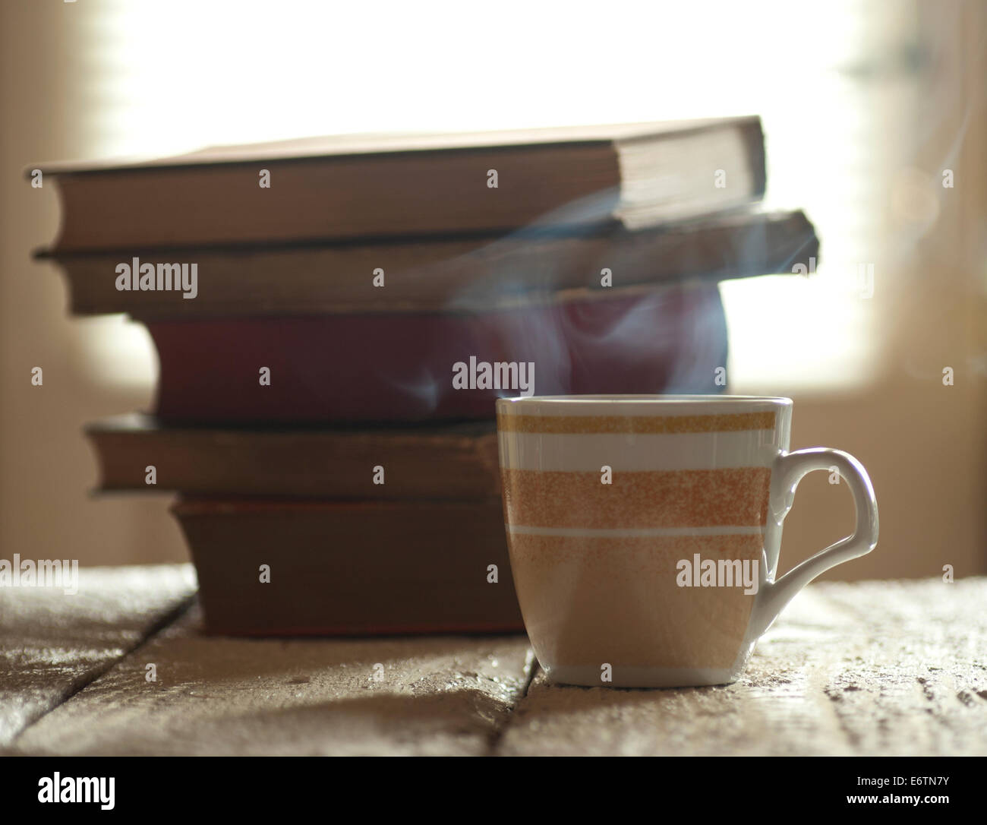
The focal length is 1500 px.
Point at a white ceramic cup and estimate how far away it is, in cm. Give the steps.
Location: (657, 532)
Opposite edges: (512, 549), (875, 505)
Size in pixels = sqrt((875 - 512)**2 + (549 - 505)**2) = 366 px
Real size ~ 10.1 cm
Distance = focal length * real size / size in pixels = 1500 * 10.1 / 366 = 41.4 cm
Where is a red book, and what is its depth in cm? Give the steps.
Location: (438, 358)
Opposite edges: (162, 378), (723, 335)
Size in pixels = sqrt((723 - 162)**2 + (378 - 335)**2) = 563 px
Real size ~ 18.7 cm
Distance = focal length * real size / size in pixels = 1500 * 18.7 / 563 = 49.8 cm
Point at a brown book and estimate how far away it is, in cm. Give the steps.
Location: (439, 270)
Opposite edges: (72, 293), (812, 246)
Size in pixels = sqrt((812 - 72)**2 + (293 - 246)**2) = 741 px
Real size ~ 24.1 cm
Distance = focal length * real size / size in pixels = 1500 * 24.1 / 741 = 48.8 cm
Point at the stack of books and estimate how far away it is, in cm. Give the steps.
Location: (398, 337)
Opposite edges: (97, 450), (796, 213)
Size in pixels = sqrt((796 - 97)**2 + (450 - 213)**2) = 738 px
Real size ~ 24.2 cm
Distance = focal length * real size / size in pixels = 1500 * 24.2 / 738 = 49.2 cm
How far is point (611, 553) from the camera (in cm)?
40.8
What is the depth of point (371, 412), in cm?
50.5
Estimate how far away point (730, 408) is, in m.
0.410
